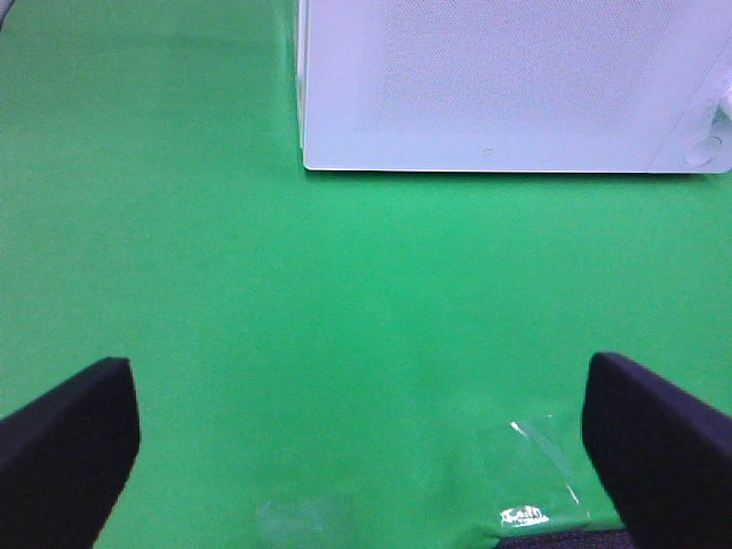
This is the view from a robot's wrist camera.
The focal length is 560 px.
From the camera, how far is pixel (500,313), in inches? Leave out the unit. 17.9
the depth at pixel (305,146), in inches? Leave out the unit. 20.1
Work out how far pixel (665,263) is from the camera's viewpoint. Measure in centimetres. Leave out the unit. 50.6
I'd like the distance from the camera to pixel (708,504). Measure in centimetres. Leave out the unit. 8.3
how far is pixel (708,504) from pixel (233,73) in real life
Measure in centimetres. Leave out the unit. 64.3
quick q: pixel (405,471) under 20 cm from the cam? No
